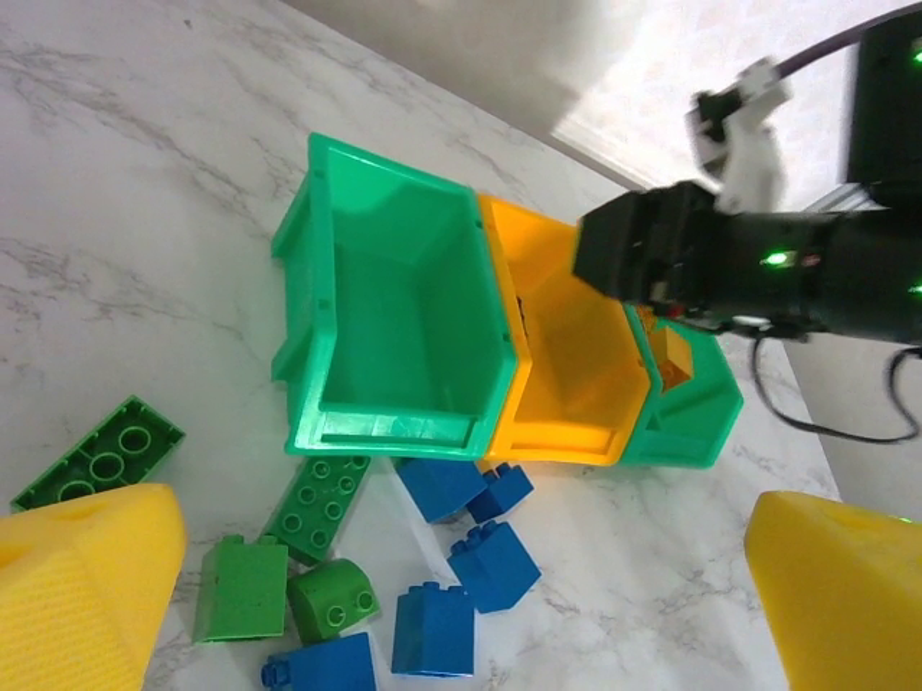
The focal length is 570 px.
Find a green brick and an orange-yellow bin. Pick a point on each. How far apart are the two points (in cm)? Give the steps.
Green brick: pixel (241, 593), depth ≈ 24.3 cm
Orange-yellow bin: pixel (581, 382), depth ≈ 43.5 cm
Difference in the image plane ≈ 20.4 cm
Depth difference = 43.5 - 24.3 = 19.2 cm
Distance = sqrt(difference in the image plane^2 + depth difference^2) = sqrt(20.4^2 + 19.2^2) = 28.0 cm
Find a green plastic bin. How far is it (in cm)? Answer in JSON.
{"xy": [395, 360], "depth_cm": 38.1}
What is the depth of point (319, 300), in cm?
27.4
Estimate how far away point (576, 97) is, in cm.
63.2
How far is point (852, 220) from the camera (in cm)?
23.6
